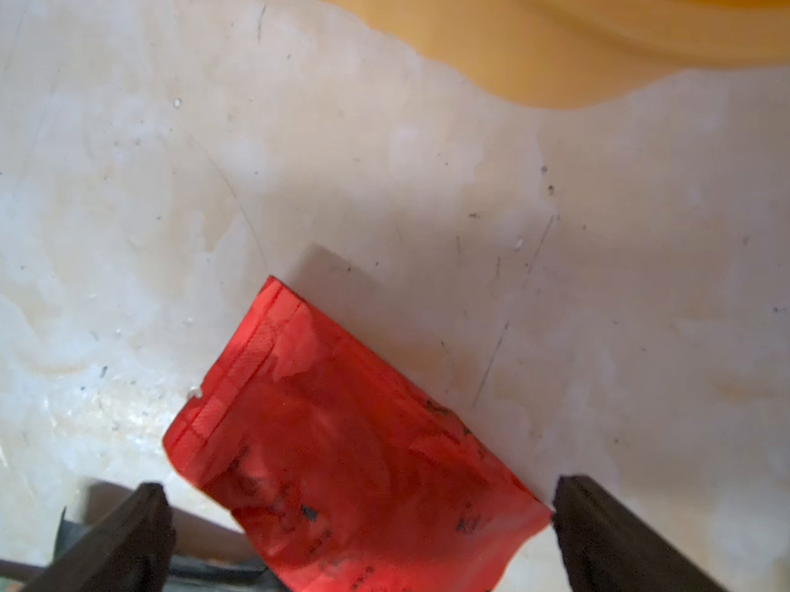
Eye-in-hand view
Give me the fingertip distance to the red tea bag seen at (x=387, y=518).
1.1 cm
